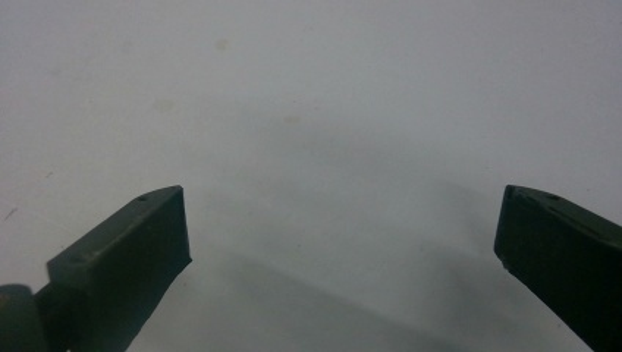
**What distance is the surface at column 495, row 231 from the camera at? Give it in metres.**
0.117 metres.

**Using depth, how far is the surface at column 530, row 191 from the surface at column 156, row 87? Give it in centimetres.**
15.1 centimetres.

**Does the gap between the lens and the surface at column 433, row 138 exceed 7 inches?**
Nope.

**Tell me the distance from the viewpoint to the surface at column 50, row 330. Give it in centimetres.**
5.3 centimetres.

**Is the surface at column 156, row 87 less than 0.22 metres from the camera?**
Yep.

